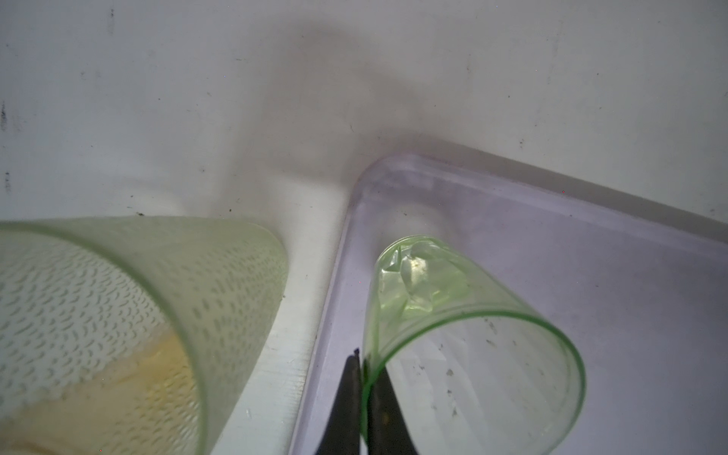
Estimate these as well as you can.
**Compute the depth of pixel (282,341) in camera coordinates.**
17.3 centimetres

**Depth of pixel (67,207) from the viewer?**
16.1 centimetres

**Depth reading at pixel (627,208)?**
16.5 centimetres

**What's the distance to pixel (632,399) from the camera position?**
17.7 centimetres

